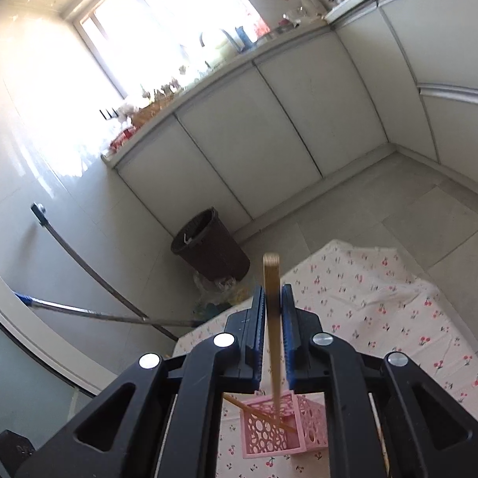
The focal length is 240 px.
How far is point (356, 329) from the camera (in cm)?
33.2
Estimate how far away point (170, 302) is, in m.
0.910
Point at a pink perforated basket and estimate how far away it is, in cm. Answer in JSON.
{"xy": [262, 441], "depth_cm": 20.7}
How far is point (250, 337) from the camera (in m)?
0.085
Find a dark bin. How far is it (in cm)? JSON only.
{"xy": [203, 243], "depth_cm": 91.0}
